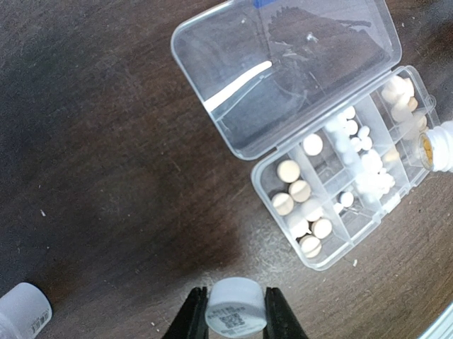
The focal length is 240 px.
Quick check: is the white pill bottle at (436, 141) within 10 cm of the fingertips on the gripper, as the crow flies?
no
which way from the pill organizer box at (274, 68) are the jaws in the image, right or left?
left
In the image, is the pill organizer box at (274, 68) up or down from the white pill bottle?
up
